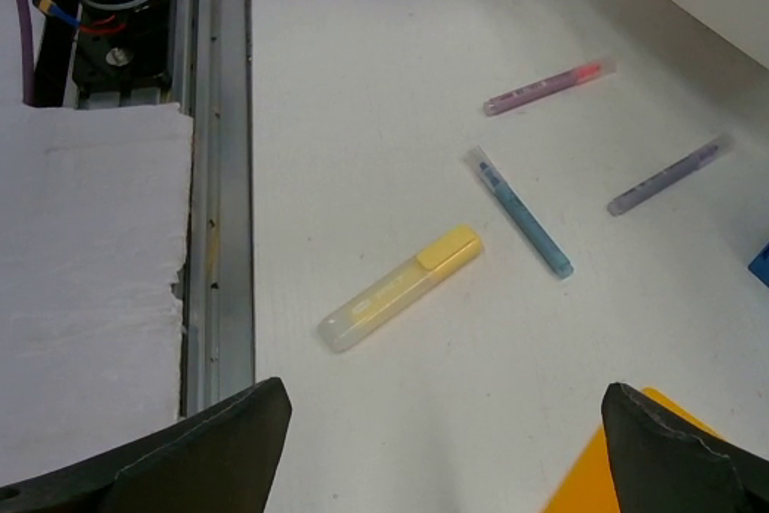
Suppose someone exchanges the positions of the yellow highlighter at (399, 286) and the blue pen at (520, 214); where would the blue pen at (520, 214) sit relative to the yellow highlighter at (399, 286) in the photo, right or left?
Left.

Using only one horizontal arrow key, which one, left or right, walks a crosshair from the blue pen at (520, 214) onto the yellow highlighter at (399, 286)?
Left.

